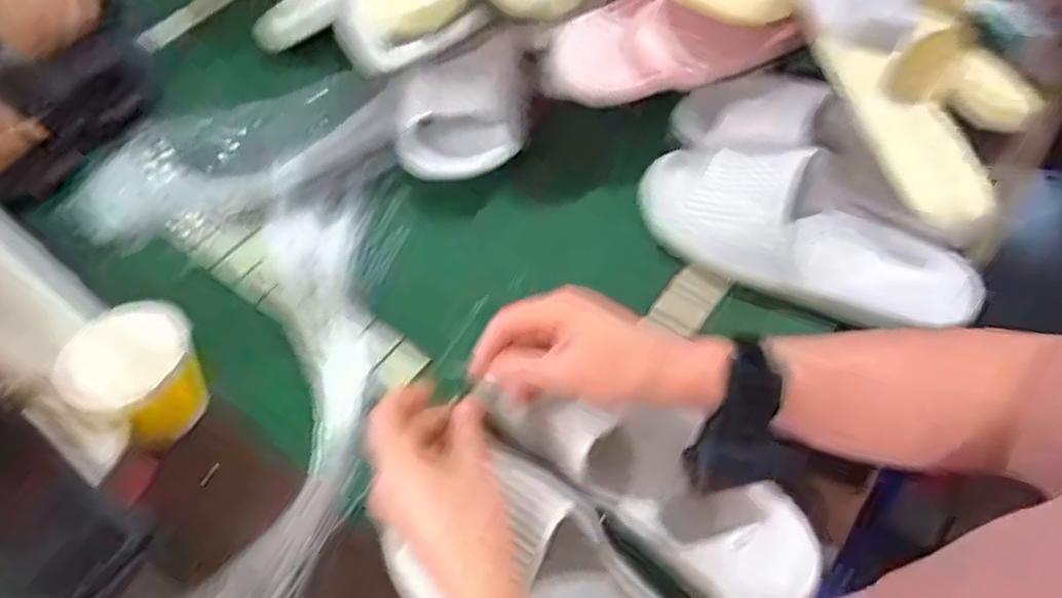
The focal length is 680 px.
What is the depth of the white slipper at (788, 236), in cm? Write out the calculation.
Opposite edges: (646, 168), (985, 296)
Actual span across the line of sight ≈ 28.6 cm
Span in pixels = √((985 − 646)² + (296 − 168)²) = 362 px
Distance = focal length × actual span / span in pixels = 680 × 28.6 / 362 = 53.7 cm
